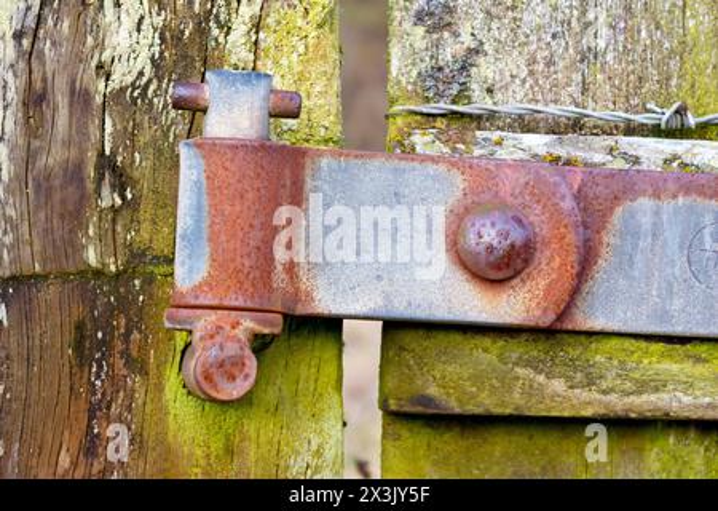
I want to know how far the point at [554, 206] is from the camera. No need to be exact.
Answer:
22 inches
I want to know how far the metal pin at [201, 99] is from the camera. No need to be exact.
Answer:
22 inches
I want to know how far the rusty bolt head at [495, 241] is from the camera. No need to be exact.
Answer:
22 inches
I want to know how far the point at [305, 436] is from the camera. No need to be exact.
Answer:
23 inches
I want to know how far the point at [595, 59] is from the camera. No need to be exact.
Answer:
23 inches
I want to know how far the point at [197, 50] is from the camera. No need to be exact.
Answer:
23 inches
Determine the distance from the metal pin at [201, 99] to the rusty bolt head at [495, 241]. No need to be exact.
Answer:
4 inches
